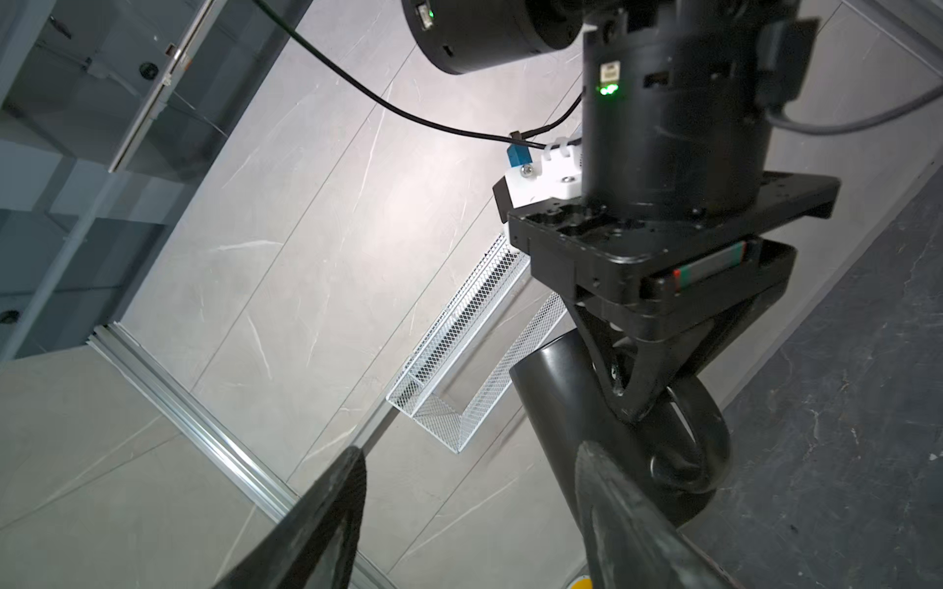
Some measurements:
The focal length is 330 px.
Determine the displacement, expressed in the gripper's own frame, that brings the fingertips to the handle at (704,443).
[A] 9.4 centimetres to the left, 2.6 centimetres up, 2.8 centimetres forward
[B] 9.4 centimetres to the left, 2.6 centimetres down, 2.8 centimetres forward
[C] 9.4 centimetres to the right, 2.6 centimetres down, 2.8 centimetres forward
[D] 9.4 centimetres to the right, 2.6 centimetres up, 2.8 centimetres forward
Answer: C
